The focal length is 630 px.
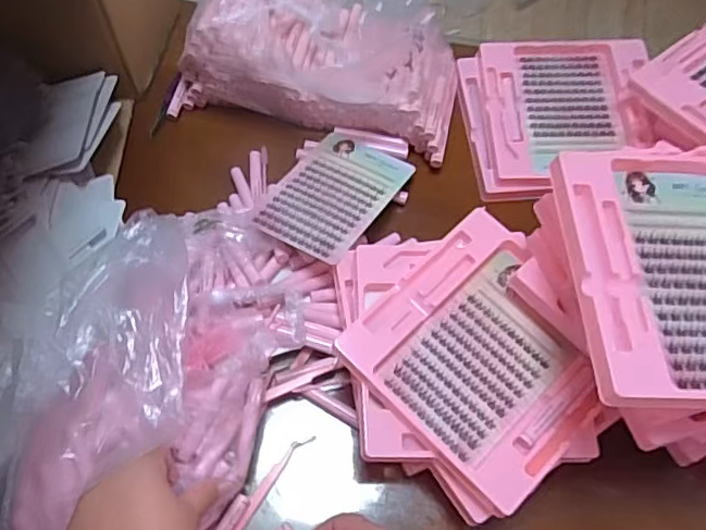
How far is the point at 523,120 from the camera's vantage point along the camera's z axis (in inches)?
29.41

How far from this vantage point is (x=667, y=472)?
23.65 inches

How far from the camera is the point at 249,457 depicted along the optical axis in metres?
0.546

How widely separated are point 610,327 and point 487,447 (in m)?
0.149

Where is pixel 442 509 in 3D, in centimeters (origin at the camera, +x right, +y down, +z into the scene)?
(7.9, 21.9, 56.3)

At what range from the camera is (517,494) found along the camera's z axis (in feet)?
1.608

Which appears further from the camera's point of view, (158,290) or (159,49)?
(159,49)

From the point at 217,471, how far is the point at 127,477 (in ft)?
0.341

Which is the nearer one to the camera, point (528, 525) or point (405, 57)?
point (528, 525)

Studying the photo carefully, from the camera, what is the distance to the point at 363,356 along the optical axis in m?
0.523

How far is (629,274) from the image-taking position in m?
0.455

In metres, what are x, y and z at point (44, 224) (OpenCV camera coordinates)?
(-0.300, -0.039, 0.583)

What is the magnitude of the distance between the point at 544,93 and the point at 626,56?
0.338ft

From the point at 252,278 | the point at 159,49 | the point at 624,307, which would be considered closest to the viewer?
the point at 624,307

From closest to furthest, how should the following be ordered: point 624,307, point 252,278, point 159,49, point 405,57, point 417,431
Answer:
point 624,307, point 417,431, point 252,278, point 405,57, point 159,49

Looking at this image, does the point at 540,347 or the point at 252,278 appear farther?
the point at 252,278

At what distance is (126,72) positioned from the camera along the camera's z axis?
71.5 centimetres

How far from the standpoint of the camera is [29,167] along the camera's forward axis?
60.6 centimetres

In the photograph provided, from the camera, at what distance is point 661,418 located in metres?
0.482

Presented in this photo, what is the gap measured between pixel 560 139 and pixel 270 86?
332 mm

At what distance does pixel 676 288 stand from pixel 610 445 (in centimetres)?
20.0

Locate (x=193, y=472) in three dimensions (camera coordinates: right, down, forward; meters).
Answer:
(-0.132, 0.171, 0.499)

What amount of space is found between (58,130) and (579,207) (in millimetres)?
512
